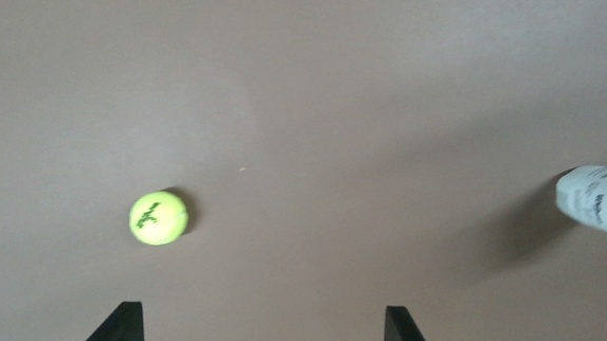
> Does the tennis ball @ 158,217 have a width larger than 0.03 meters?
yes
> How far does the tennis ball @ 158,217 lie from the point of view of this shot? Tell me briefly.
Looks like 0.505 meters.
